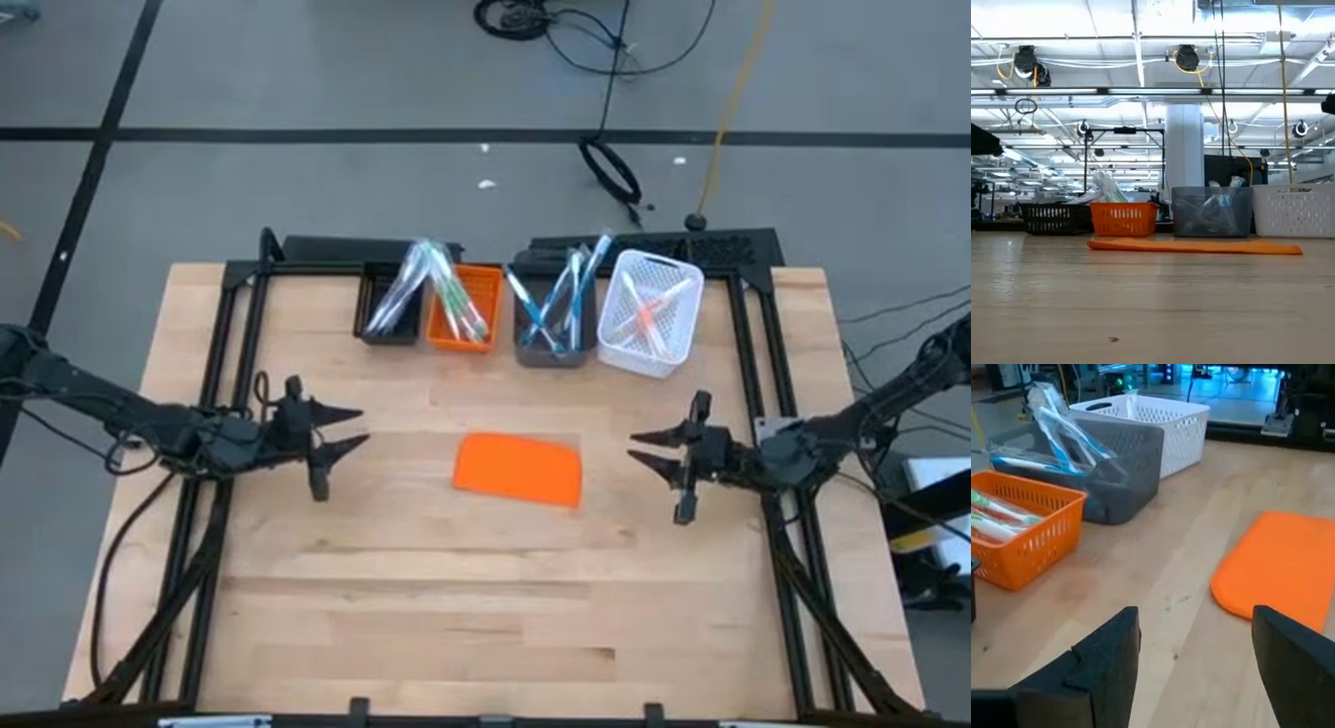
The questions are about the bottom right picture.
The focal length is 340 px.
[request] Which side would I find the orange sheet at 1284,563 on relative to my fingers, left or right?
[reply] Pretty sure it's right.
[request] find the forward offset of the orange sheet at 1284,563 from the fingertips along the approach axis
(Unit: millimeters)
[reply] 211 mm along the approach axis.
